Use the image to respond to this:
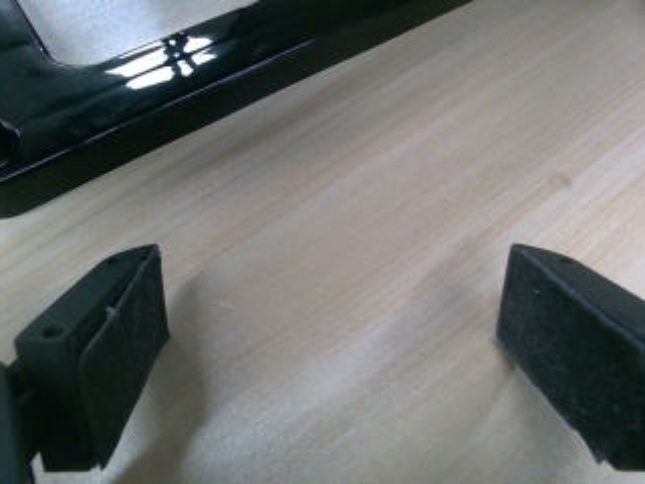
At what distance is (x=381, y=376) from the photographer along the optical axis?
0.326 feet

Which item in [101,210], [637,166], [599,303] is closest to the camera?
[599,303]

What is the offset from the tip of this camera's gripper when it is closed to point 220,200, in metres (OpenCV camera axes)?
(-0.029, -0.019, 0.005)

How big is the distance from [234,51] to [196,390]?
0.320ft

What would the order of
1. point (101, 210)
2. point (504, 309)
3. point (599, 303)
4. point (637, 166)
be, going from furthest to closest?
point (637, 166) → point (101, 210) → point (504, 309) → point (599, 303)

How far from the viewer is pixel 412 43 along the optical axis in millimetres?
155

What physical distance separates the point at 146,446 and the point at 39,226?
2.53 inches

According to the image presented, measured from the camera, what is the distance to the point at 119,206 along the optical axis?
4.54 inches

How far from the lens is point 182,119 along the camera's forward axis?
12.5cm

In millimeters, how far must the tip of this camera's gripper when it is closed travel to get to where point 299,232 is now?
13

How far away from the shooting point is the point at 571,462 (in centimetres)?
9.3

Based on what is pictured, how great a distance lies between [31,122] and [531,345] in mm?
131

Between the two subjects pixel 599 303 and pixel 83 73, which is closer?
pixel 599 303

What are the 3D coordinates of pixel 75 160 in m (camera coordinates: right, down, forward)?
(-0.066, -0.022, 0.111)

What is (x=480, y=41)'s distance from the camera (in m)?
0.158

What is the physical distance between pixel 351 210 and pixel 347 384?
4.6 cm

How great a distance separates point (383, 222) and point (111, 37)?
0.113 metres

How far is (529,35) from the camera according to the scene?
0.162 m

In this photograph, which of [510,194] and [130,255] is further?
[510,194]

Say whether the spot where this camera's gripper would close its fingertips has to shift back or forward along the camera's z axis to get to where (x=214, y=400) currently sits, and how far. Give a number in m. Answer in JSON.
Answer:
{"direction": "back", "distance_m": 0.020}

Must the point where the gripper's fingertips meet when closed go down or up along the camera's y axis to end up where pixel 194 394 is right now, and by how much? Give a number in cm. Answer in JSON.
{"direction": "down", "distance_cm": 2.6}

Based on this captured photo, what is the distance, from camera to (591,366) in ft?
0.222

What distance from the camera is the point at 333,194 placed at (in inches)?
4.81

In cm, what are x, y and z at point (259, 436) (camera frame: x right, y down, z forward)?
(-1.4, 4.1, 9.1)

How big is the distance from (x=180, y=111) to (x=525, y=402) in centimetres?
11.4

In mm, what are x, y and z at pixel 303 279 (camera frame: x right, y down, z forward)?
(-5, 9, 109)

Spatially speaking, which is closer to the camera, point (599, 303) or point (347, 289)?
point (599, 303)
